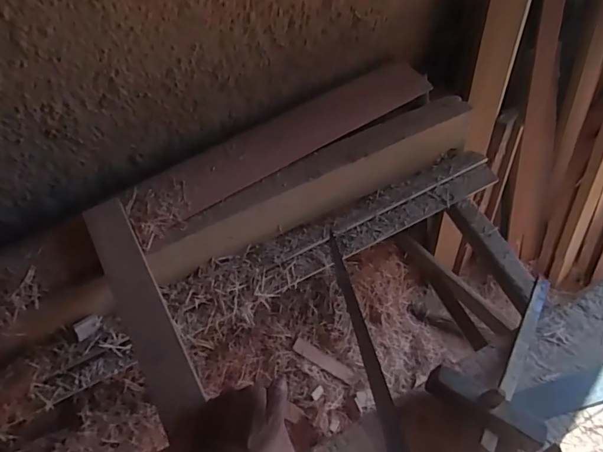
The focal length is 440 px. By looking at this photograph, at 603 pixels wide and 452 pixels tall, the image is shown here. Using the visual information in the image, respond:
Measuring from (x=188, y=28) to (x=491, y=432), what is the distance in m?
0.723

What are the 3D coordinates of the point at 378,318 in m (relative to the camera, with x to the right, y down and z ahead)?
(0.216, 0.258, 1.230)

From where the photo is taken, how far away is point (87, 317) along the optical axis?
0.737 metres

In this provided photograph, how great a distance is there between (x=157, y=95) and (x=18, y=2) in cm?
23.7

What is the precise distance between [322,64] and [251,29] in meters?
0.189

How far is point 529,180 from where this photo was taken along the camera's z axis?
1228mm

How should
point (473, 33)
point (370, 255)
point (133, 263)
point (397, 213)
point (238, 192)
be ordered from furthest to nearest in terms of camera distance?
point (370, 255)
point (473, 33)
point (397, 213)
point (238, 192)
point (133, 263)

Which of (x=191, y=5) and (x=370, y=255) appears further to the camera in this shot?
(x=370, y=255)

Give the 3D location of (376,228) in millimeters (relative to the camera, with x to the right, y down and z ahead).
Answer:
(148, 5, 869)

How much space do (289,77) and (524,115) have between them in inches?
22.94

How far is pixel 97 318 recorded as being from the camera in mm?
744

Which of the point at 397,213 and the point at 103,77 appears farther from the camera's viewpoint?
the point at 397,213

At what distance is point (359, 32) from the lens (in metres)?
0.882

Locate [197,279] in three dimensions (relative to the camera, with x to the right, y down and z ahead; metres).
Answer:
(-0.188, 0.097, 0.797)

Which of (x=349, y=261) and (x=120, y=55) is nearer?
(x=120, y=55)

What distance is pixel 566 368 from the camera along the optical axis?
612mm

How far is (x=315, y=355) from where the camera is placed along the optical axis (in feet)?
3.823

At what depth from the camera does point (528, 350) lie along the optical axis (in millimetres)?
623

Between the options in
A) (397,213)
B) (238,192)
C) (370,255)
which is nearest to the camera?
(238,192)

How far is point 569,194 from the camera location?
1.189 meters

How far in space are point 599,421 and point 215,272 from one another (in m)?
1.141

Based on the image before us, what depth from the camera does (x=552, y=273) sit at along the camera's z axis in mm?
1367

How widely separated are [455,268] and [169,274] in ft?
3.104
